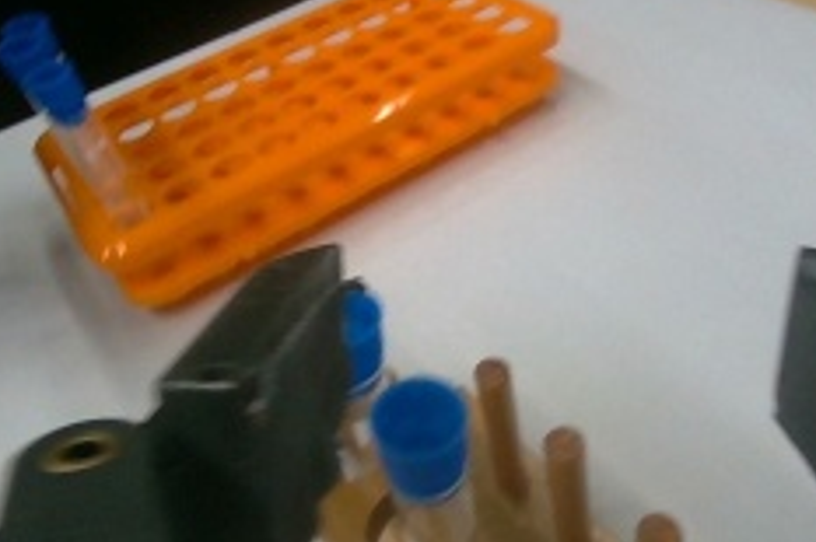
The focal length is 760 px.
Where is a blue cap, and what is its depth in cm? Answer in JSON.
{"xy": [422, 410], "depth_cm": 12.7}
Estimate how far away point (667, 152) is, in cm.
37.0
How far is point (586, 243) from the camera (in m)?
0.331
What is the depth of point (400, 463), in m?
0.123
